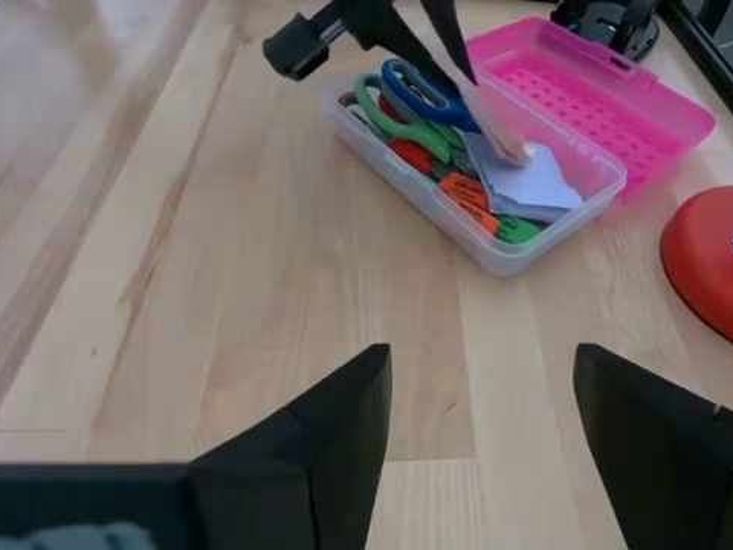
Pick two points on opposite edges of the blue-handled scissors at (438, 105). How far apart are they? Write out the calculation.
Real size ≈ 8.9 cm
Edge pixels: (382, 68), (477, 132)
Apparent size = √((477 - 382)² + (132 - 68)²) = 115 px
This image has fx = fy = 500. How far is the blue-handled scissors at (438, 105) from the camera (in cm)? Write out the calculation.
Distance = focal length × real size / apparent size = 500 × 8.9 / 115 = 38.7 cm
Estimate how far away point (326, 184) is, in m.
0.36
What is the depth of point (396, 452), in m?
0.25
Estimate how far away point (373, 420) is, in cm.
8.7
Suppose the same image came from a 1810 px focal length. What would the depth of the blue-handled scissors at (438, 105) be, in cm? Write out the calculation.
Distance = focal length × real size / apparent size = 1810 × 8.9 / 115 = 140.1 cm
